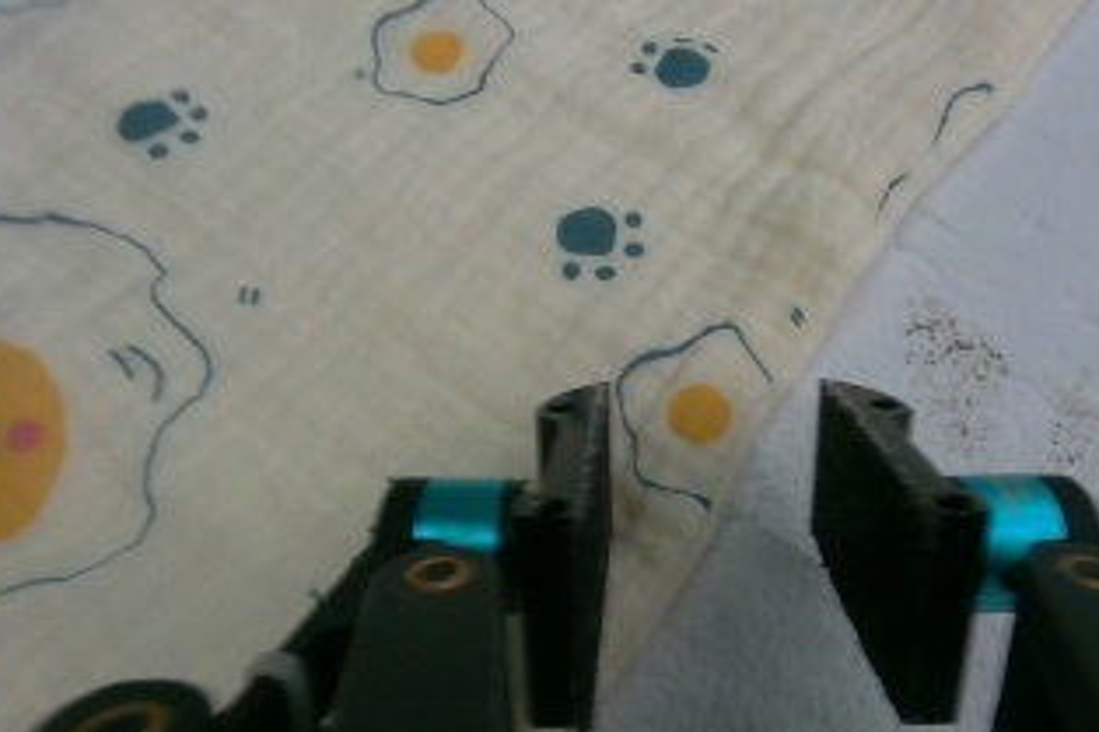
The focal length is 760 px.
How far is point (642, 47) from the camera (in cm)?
15.6
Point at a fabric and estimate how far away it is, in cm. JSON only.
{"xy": [295, 229], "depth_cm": 13.3}
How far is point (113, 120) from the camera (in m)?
0.143
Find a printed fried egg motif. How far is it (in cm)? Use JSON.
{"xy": [442, 40], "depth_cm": 15.5}
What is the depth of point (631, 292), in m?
0.130
